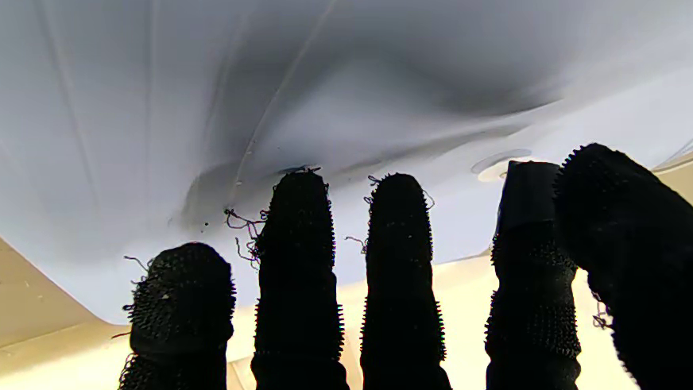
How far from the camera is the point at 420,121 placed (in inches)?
4.98

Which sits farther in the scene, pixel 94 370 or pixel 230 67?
pixel 94 370

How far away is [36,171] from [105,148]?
0.020m

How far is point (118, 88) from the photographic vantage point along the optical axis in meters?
0.092

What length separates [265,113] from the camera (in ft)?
0.356

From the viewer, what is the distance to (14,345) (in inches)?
16.42

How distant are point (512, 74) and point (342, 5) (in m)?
0.055

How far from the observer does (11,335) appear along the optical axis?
14.95 inches

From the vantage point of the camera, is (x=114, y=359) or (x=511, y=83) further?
(x=114, y=359)

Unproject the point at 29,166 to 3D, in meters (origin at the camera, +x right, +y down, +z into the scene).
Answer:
(-0.076, -0.007, 0.114)

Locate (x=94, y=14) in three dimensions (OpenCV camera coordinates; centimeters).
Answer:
(-4.0, -2.9, 7.5)

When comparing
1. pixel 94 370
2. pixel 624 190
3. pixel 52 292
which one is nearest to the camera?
pixel 624 190

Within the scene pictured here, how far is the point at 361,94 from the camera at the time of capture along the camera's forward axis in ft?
0.356

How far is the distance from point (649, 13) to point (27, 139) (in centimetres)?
14.8

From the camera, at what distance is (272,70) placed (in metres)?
0.095

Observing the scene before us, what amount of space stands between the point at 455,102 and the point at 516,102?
2.1 cm

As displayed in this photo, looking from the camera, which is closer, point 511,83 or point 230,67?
point 230,67

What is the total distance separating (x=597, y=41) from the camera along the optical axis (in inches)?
4.12

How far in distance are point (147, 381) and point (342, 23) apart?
3.12 inches

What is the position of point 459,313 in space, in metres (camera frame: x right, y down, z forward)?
(0.158, 0.164, 0.587)

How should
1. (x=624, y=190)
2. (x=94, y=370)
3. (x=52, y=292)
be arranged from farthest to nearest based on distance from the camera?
(x=94, y=370), (x=52, y=292), (x=624, y=190)

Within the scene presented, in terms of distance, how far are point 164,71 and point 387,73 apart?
0.047 metres

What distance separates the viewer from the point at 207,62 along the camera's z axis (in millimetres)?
89
